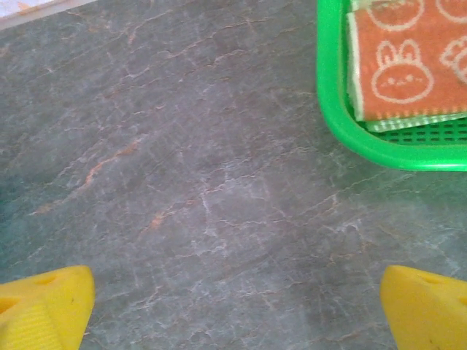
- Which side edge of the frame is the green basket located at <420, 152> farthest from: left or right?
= left
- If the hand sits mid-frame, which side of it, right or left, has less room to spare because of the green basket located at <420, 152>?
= right
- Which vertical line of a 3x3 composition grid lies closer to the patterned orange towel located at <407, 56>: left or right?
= right
